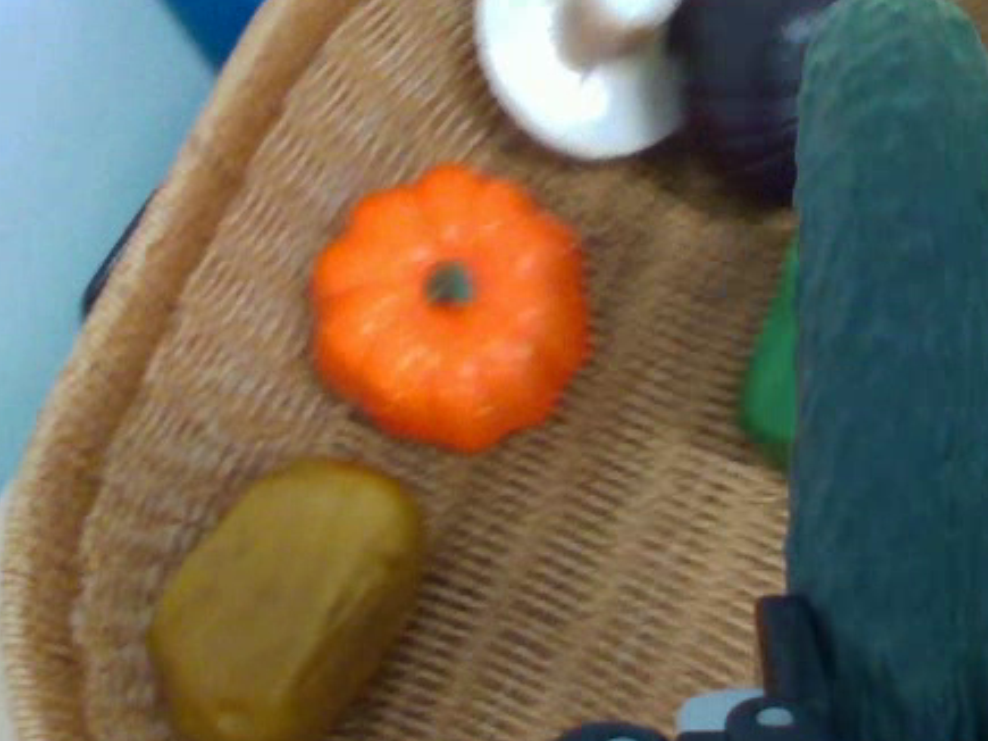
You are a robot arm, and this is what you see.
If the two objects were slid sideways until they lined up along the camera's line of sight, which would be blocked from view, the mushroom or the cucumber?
the mushroom

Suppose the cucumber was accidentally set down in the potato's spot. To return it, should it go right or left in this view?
right

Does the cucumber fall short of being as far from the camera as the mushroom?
yes

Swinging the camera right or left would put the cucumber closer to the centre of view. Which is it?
right

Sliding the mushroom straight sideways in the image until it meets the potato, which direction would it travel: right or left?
left

